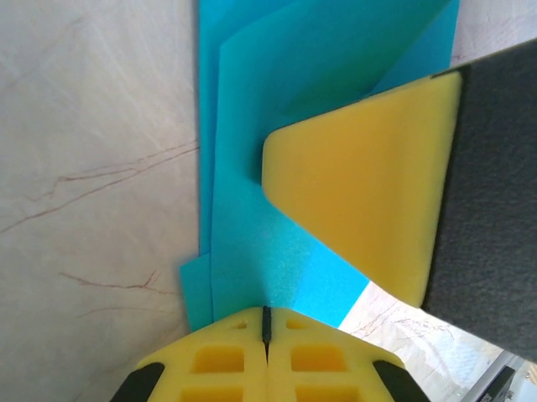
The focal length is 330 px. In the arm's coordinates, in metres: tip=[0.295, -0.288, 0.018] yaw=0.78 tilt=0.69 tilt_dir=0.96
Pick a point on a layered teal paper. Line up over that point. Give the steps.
Layered teal paper: at (252, 167)
Spot straight below the gripper: (260, 321)
Gap right in the picture ≈ -0.002 m
Gap up in the picture ≈ 0.046 m
Picture right, in the arm's axes = (cos(yaw), sin(yaw)) = (cos(0.78), sin(0.78)) = (0.711, 0.703)
Picture up, in the arm's axes = (-sin(yaw), cos(yaw)) = (-0.703, 0.711)
Move = gap right × picture right + gap up × picture up = -0.002 × (0.711, 0.703) + 0.046 × (-0.703, 0.711) = (-0.034, 0.031) m
New position = tip + move = (0.295, -0.288) + (-0.034, 0.031) = (0.261, -0.257) m
Distance to move = √((-0.034)² + 0.031²) = 0.046 m
Lined up before moving (within 0.02 m)? 0.046 ≥ 0.02, so no
